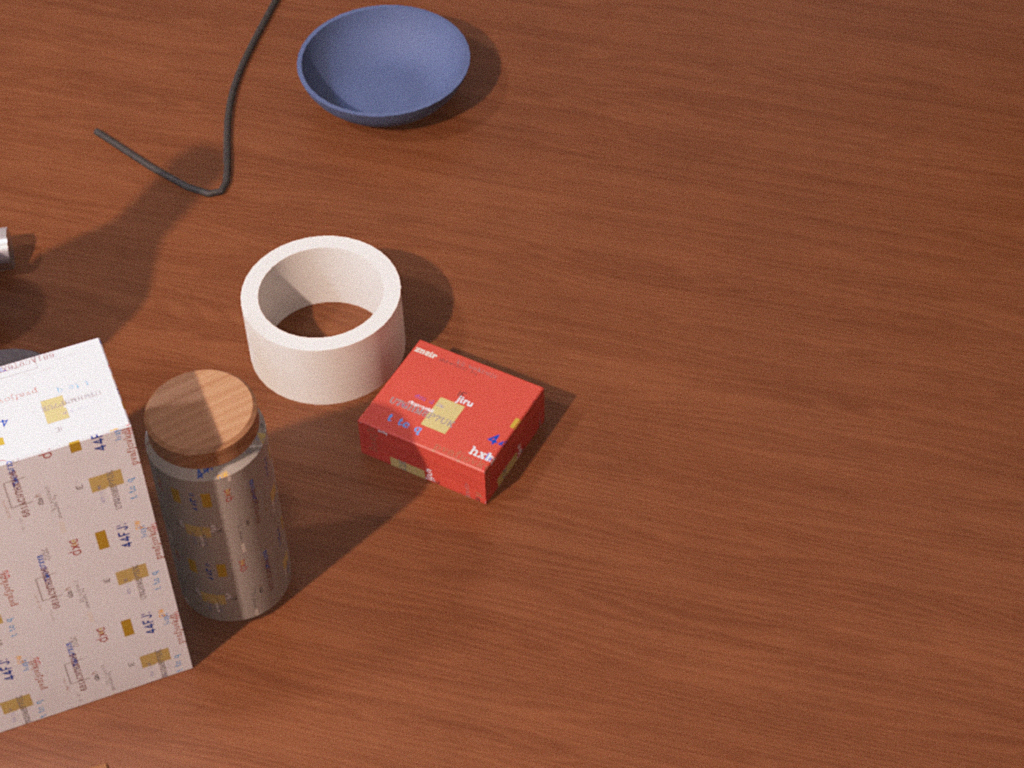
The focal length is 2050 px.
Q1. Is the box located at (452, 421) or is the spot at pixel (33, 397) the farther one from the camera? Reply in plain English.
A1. It would be the box located at (452, 421).

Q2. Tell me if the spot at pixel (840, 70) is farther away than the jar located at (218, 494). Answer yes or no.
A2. Yes.

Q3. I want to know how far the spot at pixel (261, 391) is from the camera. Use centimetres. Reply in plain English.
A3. Roughly 124 cm.

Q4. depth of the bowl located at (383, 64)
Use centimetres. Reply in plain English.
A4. That's 144 cm.

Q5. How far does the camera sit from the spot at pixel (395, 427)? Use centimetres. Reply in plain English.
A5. Somewhere near 118 cm.

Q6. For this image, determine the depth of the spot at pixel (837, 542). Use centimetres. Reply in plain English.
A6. Maybe 116 cm.

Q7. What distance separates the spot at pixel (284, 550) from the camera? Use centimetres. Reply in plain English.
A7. Roughly 112 cm from the viewpoint.

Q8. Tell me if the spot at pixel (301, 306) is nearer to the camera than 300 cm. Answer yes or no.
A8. Yes.

